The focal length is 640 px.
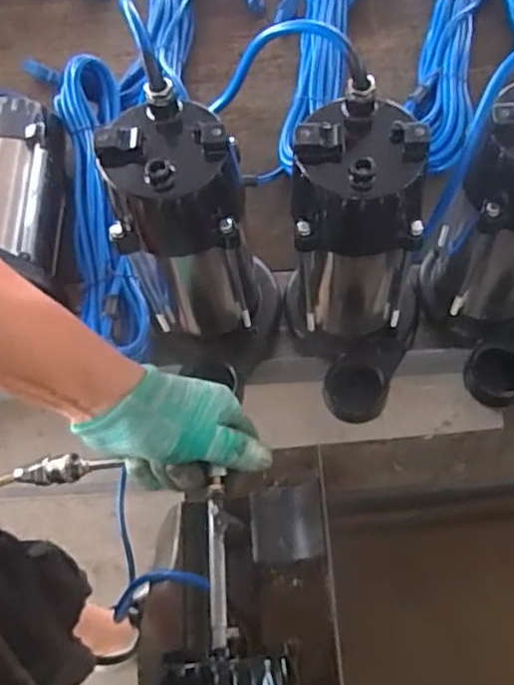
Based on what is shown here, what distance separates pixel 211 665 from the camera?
1.356 ft

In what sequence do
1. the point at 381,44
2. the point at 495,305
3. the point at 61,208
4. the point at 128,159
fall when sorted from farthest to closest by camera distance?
the point at 381,44 > the point at 61,208 > the point at 495,305 > the point at 128,159

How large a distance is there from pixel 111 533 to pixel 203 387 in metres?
0.958

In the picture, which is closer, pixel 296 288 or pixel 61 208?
pixel 296 288

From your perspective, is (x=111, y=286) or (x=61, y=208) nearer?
(x=111, y=286)

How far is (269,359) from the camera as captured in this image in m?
0.596

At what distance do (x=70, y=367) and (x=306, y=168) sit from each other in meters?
0.201

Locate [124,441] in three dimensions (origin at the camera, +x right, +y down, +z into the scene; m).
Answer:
(-0.091, 0.068, 0.447)

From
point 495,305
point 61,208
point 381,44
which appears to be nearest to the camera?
point 495,305

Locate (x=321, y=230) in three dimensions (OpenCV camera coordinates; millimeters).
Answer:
(44, -76, 428)

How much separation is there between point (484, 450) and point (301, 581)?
0.195 m

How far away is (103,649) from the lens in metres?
1.086

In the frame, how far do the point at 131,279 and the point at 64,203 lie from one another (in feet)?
0.531

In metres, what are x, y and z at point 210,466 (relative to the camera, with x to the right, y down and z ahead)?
(-0.033, 0.090, 0.469)

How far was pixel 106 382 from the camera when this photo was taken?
443mm

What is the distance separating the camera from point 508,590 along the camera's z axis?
2.346 feet

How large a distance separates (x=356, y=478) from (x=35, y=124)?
0.456m

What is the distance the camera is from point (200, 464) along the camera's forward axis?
46.6cm

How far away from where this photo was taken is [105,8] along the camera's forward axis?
32.03 inches

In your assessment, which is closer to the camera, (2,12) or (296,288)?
(296,288)

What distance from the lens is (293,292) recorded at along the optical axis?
0.593m

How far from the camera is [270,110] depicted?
2.346ft

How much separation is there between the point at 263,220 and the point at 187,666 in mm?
422
